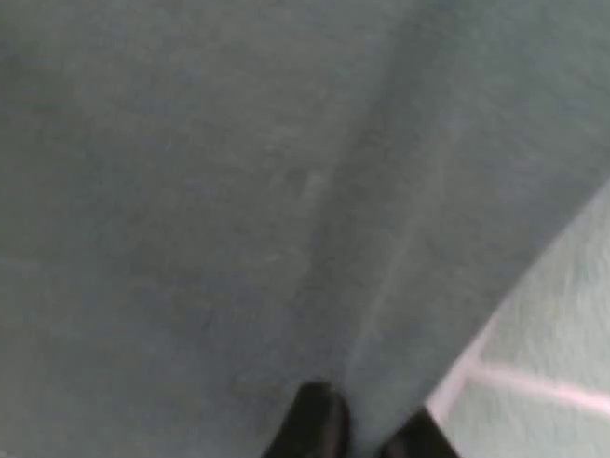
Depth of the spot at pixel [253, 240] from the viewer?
Roughly 112 mm
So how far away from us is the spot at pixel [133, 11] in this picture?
Roughly 99 mm
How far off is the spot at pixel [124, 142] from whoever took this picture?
Roughly 107 mm
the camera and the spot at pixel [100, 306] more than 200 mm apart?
No
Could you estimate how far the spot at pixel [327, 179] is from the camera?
Roughly 107 mm
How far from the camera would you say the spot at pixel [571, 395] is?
Roughly 123 mm
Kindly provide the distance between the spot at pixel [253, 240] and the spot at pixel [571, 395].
Roughly 53 mm
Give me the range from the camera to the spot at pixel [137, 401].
Roughly 128 mm
